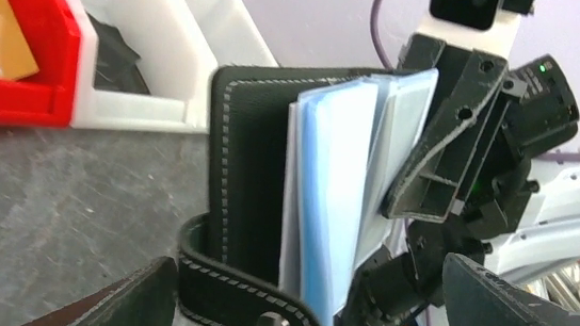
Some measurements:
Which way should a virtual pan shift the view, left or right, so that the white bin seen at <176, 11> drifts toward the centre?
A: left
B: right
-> A
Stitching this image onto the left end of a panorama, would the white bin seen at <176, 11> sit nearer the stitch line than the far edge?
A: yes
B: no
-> B
